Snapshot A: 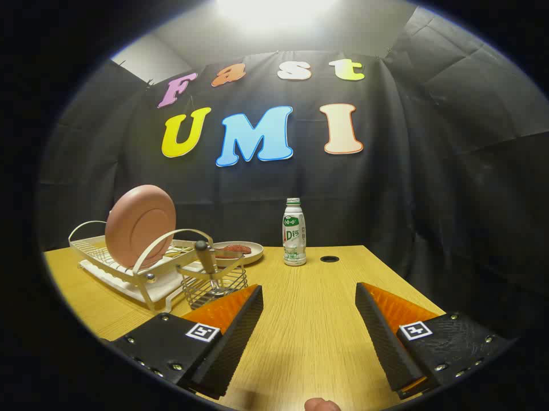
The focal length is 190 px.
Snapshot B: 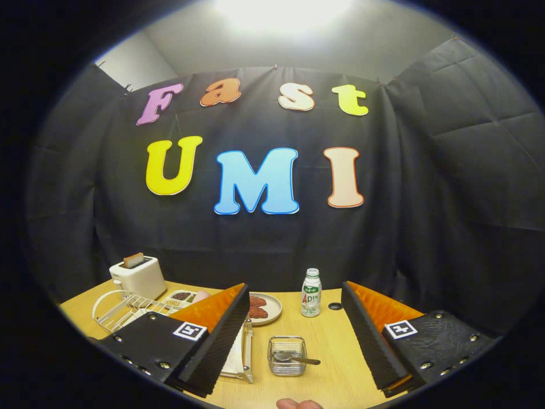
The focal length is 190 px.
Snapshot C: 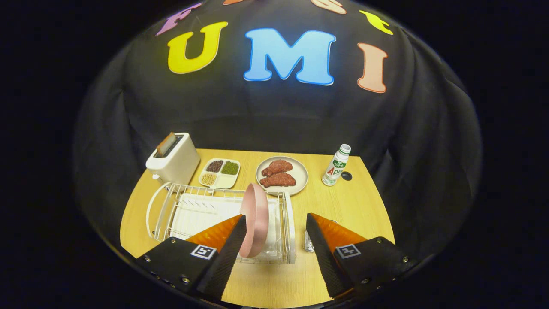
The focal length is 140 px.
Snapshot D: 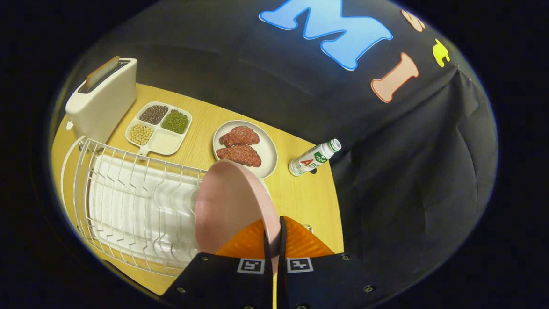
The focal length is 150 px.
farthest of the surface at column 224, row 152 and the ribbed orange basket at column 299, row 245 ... surface at column 224, row 152
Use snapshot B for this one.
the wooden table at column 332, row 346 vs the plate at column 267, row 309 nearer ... wooden table
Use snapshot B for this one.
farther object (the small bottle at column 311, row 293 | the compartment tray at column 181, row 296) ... compartment tray
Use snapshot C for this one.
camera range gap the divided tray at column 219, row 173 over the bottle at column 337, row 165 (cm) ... 9.1
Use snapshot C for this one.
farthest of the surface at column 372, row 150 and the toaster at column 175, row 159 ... surface at column 372, row 150
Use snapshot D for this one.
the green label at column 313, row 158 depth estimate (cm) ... 44.0
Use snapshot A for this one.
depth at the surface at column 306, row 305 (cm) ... 24.0
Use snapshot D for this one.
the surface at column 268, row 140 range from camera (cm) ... 51.5
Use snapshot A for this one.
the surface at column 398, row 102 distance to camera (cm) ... 61.6
